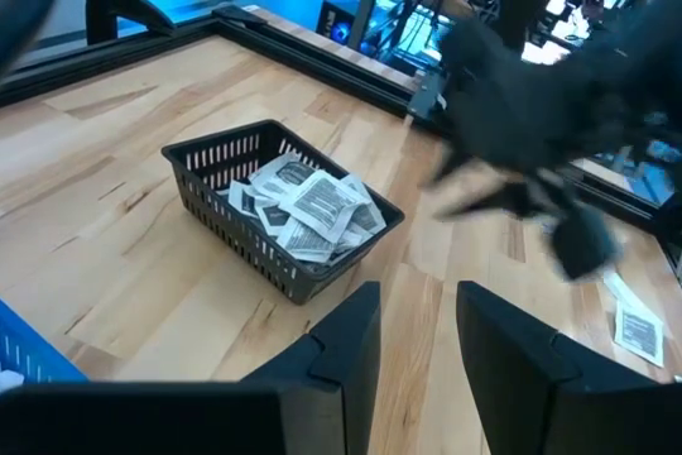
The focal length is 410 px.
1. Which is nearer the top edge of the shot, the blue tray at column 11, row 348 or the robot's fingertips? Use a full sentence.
The robot's fingertips are closer to the top edge than the blue tray at column 11, row 348.
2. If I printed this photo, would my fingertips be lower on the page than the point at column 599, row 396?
No.
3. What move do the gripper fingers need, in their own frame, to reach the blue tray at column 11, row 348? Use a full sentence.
The hand-frame displacement from the fingertips to the blue tray is 0.178 m to the left, 0.057 m down and 0.057 m forward.
